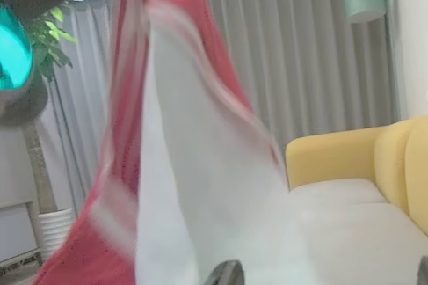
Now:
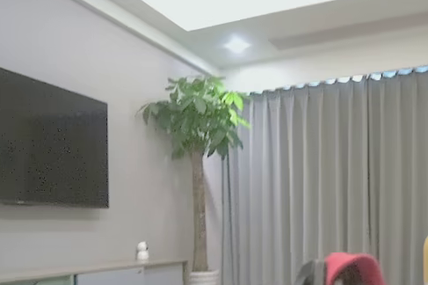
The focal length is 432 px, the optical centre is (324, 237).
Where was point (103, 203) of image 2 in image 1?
out of view
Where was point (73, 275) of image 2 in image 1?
out of view
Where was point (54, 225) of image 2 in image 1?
out of view
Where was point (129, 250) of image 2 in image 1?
out of view
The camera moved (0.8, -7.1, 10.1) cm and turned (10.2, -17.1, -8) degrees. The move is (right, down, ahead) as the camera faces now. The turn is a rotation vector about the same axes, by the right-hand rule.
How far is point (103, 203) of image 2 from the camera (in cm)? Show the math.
Same point in image 1: out of view, so can't triangulate
Depth: about 290.0 cm
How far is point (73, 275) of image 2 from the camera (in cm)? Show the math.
Same point in image 1: out of view, so can't triangulate
Depth: about 233.8 cm
